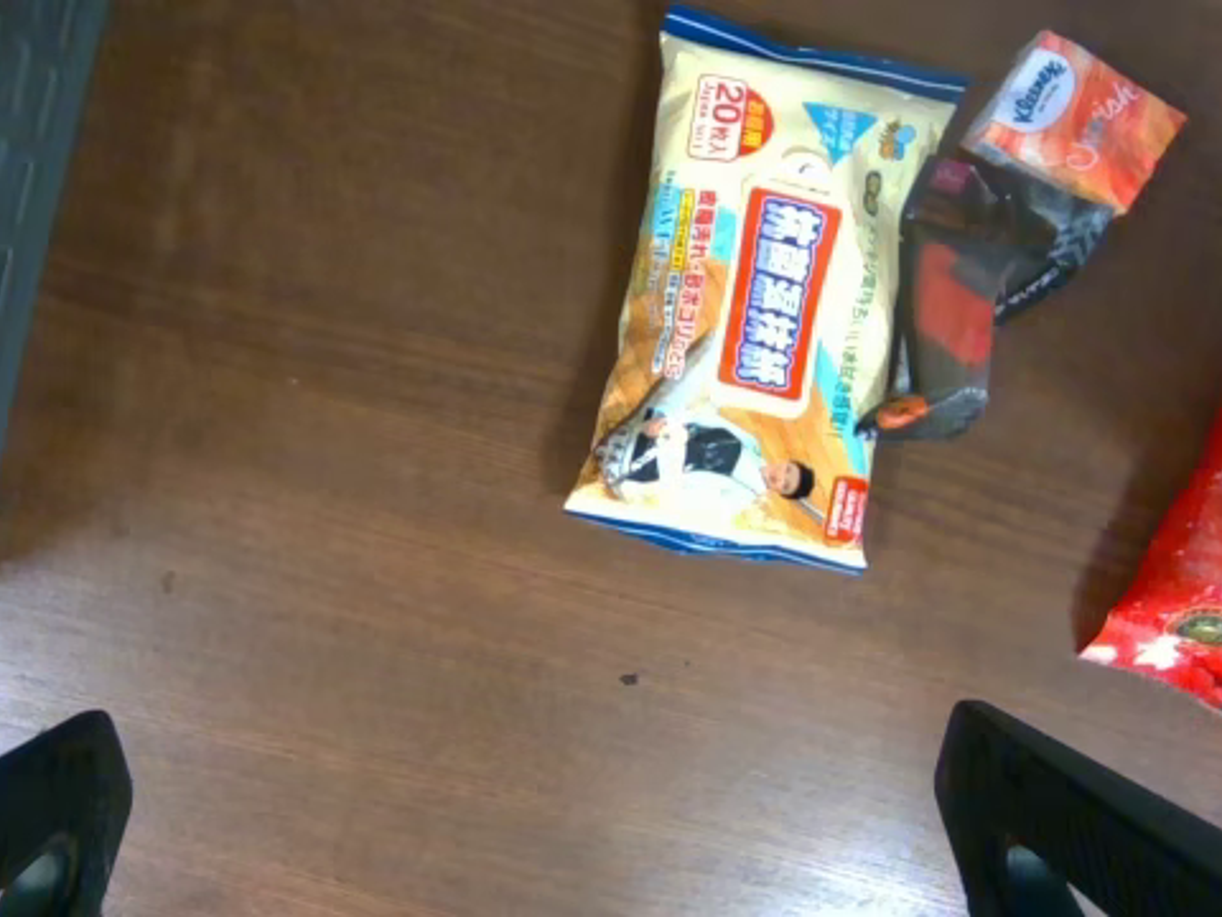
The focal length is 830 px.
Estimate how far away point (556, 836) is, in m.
0.383
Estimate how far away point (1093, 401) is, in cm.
38.9
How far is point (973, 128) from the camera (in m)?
0.374
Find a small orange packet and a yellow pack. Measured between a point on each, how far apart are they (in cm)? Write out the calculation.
Small orange packet: pixel (1078, 128), depth ≈ 35.8 cm
Yellow pack: pixel (726, 472), depth ≈ 34.9 cm
Offset across the image ≈ 21.7 cm
Depth offset = 35.8 − 34.9 = 0.9 cm
Straight-line distance = √(offset across the image² + depth offset²) = √(21.7² + 0.9²) = 21.7 cm
